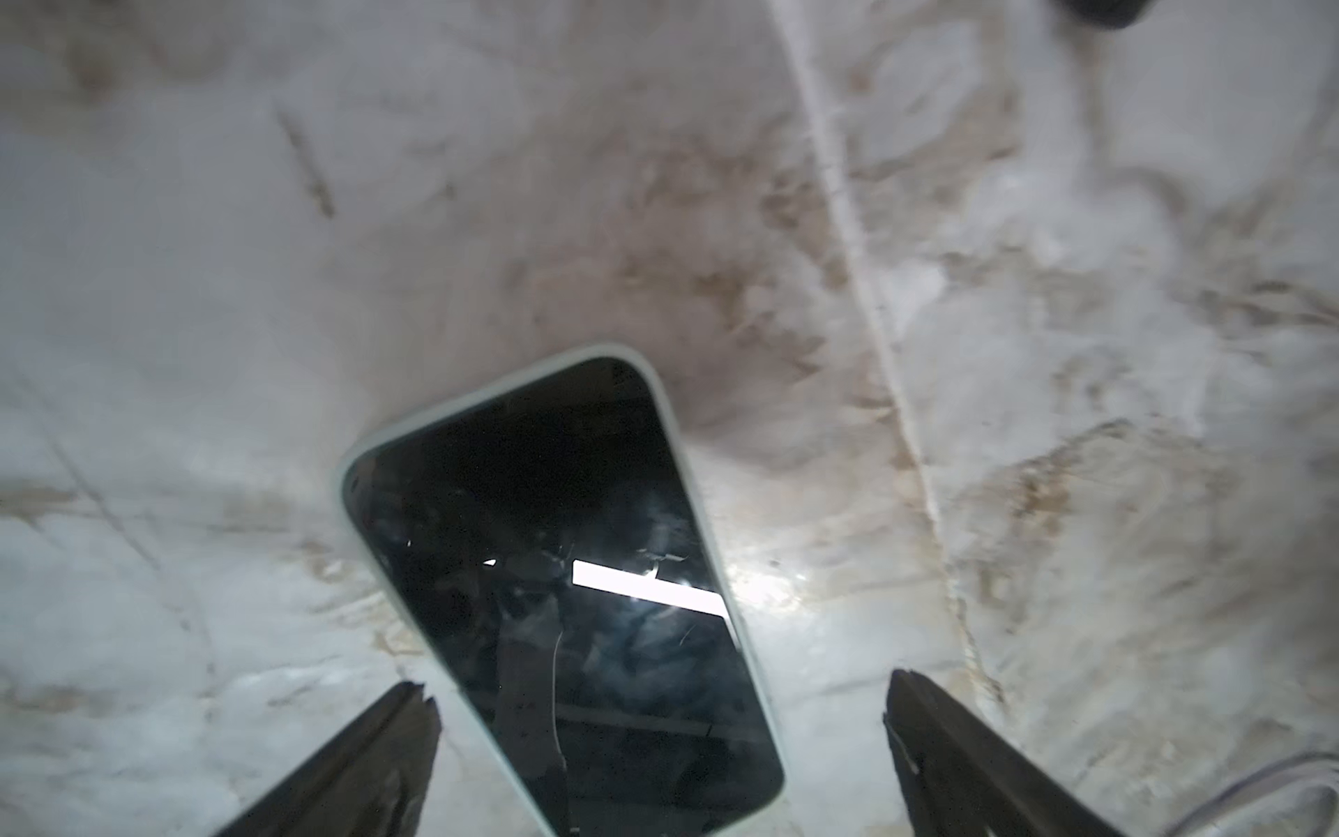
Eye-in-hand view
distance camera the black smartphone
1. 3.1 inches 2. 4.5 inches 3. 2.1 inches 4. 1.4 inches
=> 2. 4.5 inches
